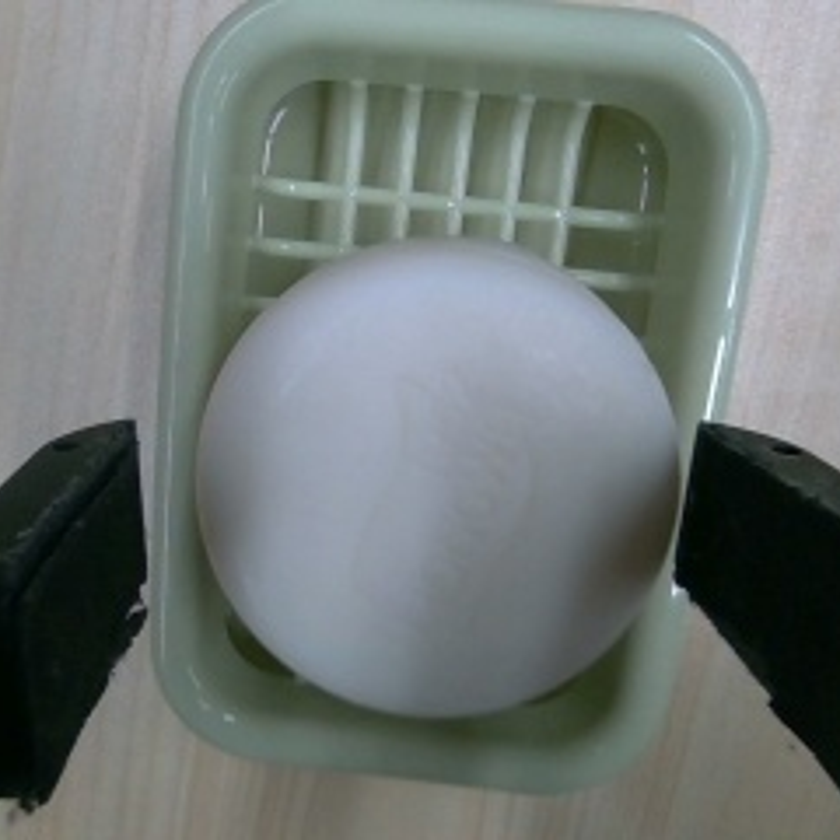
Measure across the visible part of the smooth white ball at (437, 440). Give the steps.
Actual span ≈ 6.3 cm
Endpoints: (437, 243), (437, 715)
Span in pixels = 715 - 243 = 472 px
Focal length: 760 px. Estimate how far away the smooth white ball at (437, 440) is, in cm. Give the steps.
Distance = focal length · actual span / span in pixels = 760 · 6.3 / 472 = 10.1 cm
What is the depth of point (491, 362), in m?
0.09
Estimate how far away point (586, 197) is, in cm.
13.1
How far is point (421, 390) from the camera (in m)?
0.09
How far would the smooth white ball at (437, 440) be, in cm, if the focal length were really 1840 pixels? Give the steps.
Distance = focal length · actual span / span in pixels = 1840 · 6.3 / 472 = 24.6 cm
